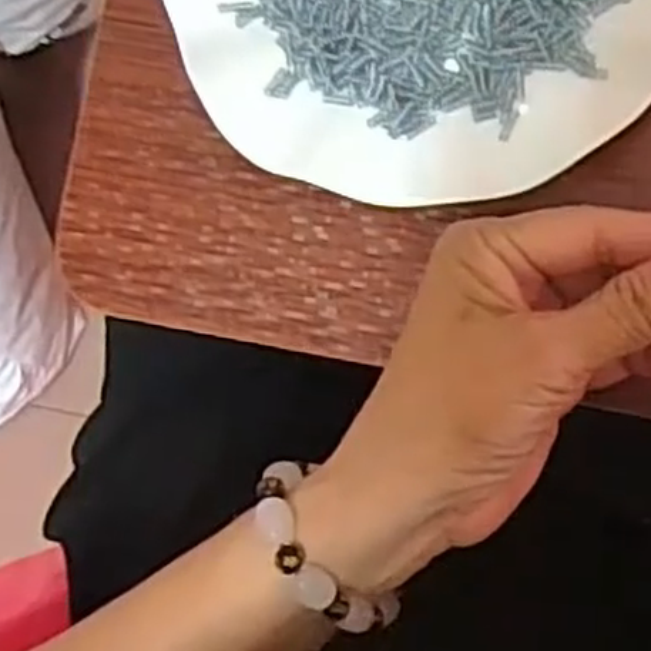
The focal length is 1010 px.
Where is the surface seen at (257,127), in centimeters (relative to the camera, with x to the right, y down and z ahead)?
(-2.2, -6.8, 35.1)

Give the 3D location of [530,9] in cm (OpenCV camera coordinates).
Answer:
(7.1, -10.9, 34.0)

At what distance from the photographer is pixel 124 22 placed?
0.389 m

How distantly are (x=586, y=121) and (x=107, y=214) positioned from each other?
7.08 inches

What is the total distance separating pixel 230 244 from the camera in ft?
1.245

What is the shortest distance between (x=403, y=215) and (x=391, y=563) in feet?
0.416

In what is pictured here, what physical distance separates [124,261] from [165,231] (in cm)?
1.9

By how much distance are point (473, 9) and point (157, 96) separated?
0.123m

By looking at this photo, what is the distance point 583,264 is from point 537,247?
0.048ft

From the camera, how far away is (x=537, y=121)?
13.12 inches

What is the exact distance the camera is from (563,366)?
0.877 feet

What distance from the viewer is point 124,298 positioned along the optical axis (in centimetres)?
39.0

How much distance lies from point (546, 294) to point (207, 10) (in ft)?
0.515

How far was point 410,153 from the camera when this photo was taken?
13.46 inches

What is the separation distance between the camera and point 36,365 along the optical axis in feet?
2.996

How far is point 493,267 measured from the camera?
11.48 inches

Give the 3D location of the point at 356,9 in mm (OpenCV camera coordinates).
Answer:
(12, -112, 358)

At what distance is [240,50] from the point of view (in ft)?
1.180
